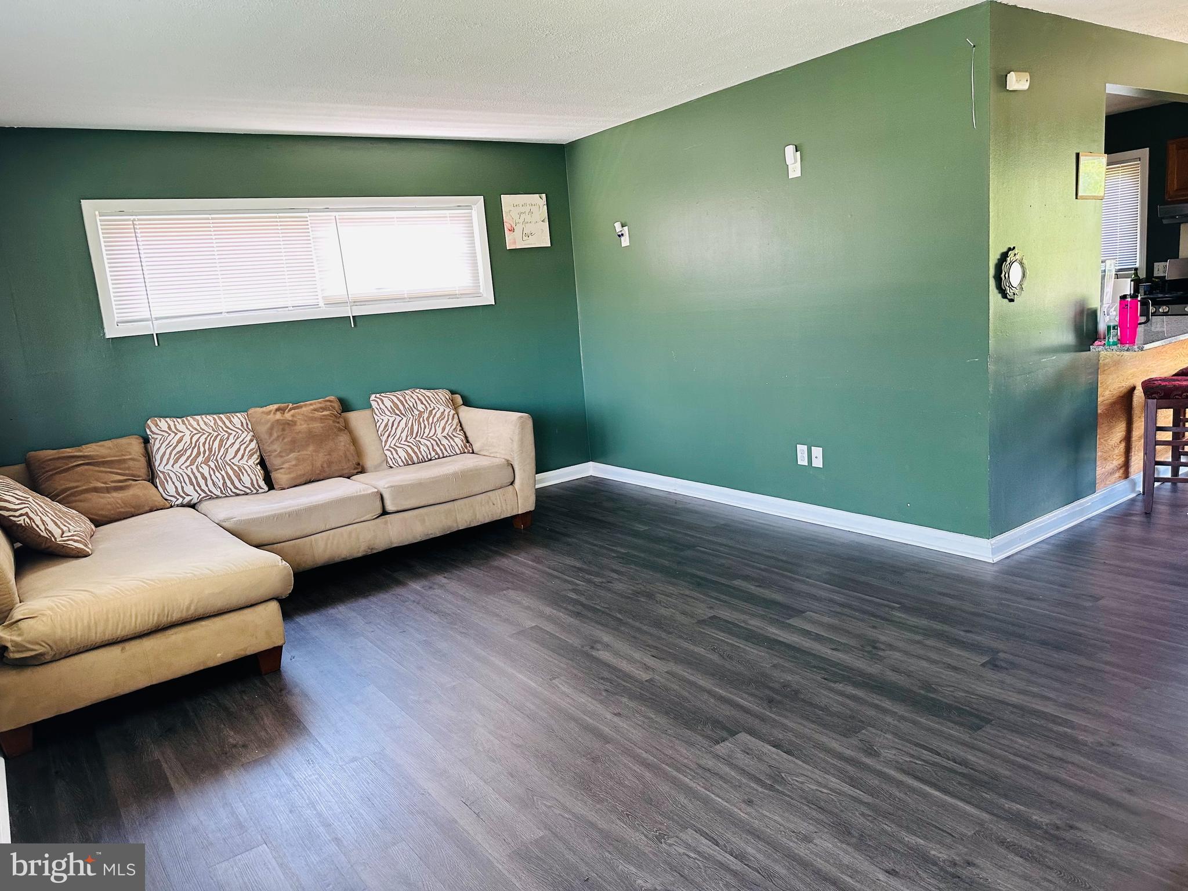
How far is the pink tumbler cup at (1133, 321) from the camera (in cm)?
415.0
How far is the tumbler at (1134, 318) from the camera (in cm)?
415.0
